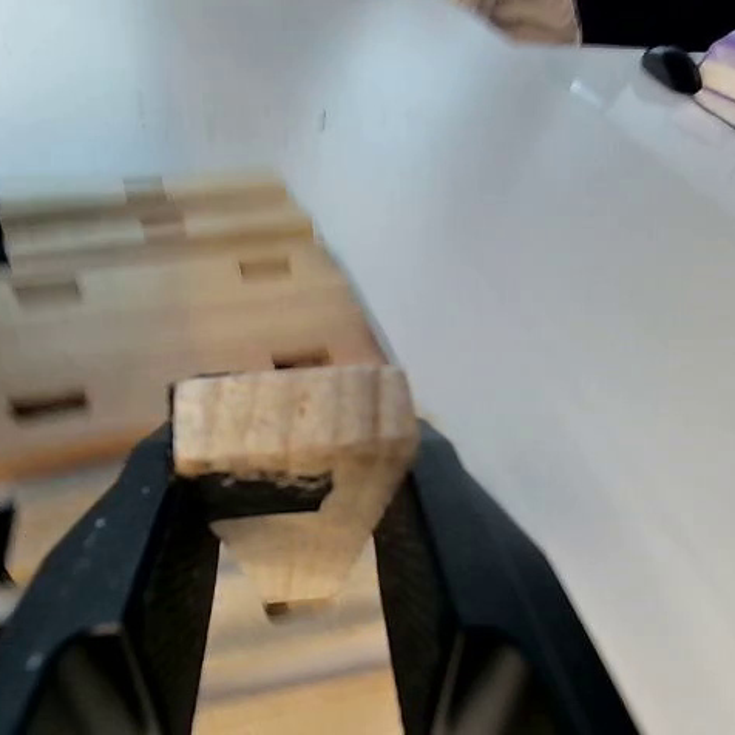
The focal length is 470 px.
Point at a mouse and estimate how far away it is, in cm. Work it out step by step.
Position in the image: (670, 64)
Edges: (647, 49), (702, 86)
Apparent span = sqrt((702 - 647)^2 + (86 - 49)^2) = 66 px
Real span: about 9.0 cm
Depth = focal length * real span / apparent span = 470 * 9.0 / 66 = 64.1 cm
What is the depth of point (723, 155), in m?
0.526
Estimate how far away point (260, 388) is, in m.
0.065
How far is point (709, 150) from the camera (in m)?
0.528
